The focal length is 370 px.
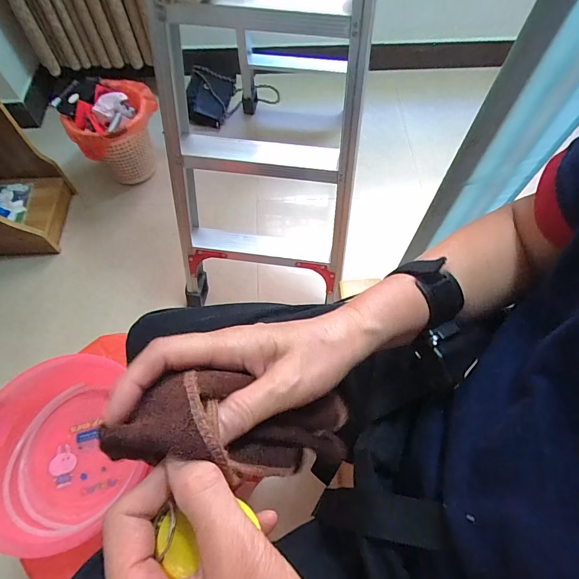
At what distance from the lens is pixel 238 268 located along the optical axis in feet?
3.74

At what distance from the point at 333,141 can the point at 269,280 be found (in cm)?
56.2

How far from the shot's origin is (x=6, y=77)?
1.08 meters

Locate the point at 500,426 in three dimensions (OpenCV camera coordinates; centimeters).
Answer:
(14.4, 9.3, 25.4)

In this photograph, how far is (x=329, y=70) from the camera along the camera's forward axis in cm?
110.3

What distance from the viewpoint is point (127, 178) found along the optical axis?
115.5 centimetres

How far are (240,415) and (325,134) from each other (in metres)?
1.30

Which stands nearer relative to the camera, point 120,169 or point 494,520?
point 494,520

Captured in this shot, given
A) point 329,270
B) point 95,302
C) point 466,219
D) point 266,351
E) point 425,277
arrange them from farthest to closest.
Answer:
point 95,302
point 329,270
point 466,219
point 425,277
point 266,351

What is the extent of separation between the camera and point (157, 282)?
114.3 centimetres

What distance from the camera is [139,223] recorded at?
1185 millimetres

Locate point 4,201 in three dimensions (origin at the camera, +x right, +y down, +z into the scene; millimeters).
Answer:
(-795, -247, 1037)

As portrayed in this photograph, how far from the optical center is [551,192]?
304 mm

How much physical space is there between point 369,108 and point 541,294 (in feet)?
3.68

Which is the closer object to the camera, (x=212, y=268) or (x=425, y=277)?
(x=425, y=277)

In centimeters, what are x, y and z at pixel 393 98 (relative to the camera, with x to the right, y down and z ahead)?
(35.2, -64.8, 126.1)

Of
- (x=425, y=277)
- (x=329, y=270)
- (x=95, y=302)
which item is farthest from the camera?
(x=95, y=302)

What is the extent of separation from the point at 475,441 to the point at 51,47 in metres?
1.44

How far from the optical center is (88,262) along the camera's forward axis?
1100 millimetres

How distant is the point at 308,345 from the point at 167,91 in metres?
0.59

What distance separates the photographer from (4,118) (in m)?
0.94

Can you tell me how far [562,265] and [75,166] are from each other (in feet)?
4.12
